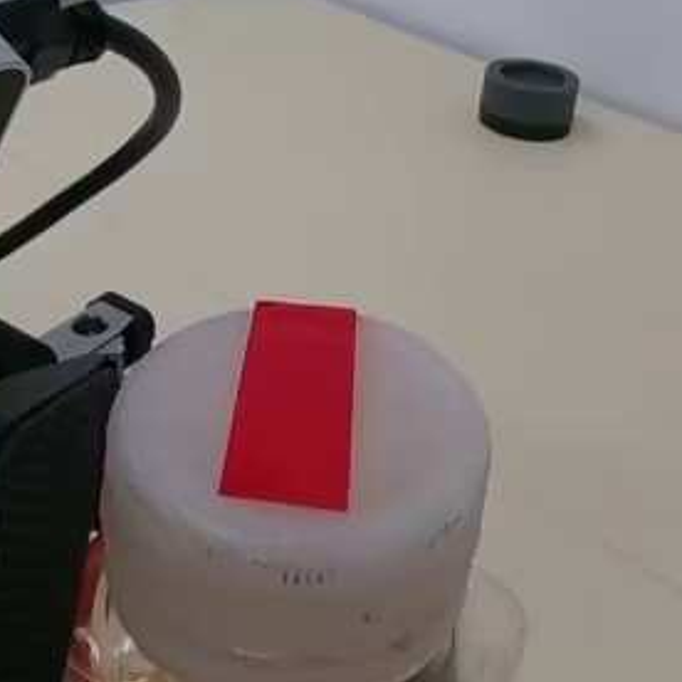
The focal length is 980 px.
Is the red stripe label near 292,433 less wide than 3 cm? True or false?
=> true
Which way in the image, up or down, should the robot move the red stripe label near 292,433 to put it at the cap near 280,611?
=> down
Which direction in the image, down or up, should the red stripe label near 292,433 be moved toward the bottle near 307,660?
=> down
